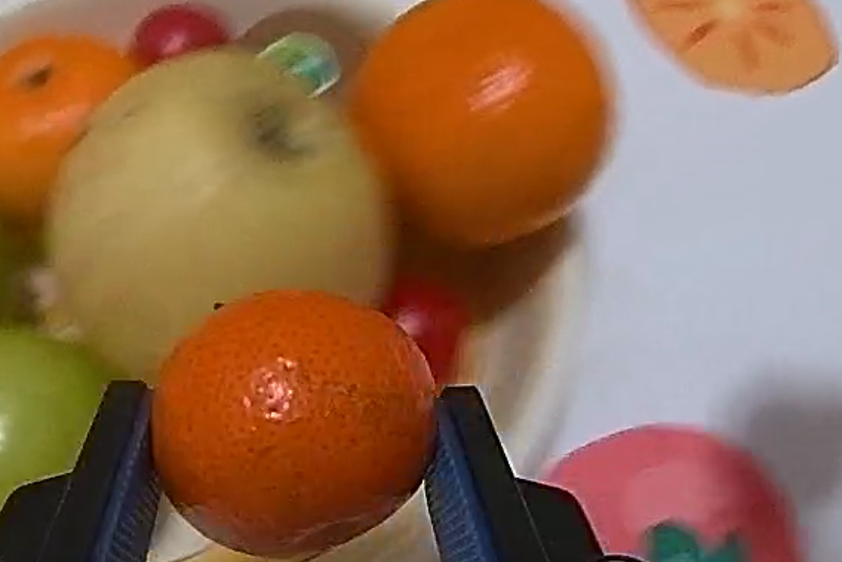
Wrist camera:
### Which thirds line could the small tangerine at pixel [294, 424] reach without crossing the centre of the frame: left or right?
Left.

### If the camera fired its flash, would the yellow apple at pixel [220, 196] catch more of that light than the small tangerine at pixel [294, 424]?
No.

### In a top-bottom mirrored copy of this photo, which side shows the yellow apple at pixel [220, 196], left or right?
Left.

